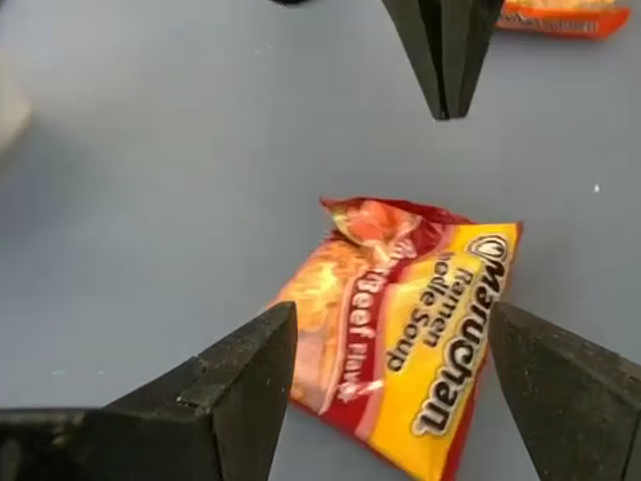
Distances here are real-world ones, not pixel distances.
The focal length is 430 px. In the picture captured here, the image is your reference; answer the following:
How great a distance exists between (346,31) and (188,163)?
182mm

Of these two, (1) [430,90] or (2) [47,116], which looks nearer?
(1) [430,90]

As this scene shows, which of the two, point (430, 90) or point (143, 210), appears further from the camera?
point (143, 210)

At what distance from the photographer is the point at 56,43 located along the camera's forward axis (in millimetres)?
442

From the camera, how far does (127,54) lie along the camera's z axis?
0.411m

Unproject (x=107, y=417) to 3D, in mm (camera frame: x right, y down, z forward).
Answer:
(-19, 16, 39)

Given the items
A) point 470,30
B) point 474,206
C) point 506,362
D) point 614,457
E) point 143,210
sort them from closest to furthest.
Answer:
point 614,457
point 506,362
point 470,30
point 474,206
point 143,210

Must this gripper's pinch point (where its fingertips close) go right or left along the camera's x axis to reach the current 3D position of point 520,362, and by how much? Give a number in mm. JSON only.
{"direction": "right", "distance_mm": 22}

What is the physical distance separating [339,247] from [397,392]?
0.240ft

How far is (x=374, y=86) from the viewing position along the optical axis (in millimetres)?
331

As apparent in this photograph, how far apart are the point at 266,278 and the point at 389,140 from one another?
12.7 centimetres

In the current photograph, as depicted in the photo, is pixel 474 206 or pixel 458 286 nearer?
pixel 458 286

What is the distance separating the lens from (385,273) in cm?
18.5

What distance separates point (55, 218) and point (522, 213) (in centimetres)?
30.5

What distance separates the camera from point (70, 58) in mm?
424

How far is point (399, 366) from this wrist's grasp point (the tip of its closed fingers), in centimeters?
7.1

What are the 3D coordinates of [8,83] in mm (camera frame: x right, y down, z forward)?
(-241, -122, 355)

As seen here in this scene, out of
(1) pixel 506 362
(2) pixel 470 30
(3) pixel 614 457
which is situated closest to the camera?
(3) pixel 614 457

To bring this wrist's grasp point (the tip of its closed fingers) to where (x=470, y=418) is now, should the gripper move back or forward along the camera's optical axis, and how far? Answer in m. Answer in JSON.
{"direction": "forward", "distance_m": 0.067}

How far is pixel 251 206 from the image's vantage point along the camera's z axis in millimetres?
284

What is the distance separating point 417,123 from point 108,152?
0.230 m

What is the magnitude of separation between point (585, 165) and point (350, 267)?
175 millimetres

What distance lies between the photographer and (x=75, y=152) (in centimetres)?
34.5

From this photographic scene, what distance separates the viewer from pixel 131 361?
23.8cm

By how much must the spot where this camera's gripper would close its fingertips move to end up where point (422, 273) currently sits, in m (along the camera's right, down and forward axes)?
(0.025, -0.006, 0.073)

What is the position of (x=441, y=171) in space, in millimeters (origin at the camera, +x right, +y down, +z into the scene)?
(78, -44, 273)

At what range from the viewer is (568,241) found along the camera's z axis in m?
0.230
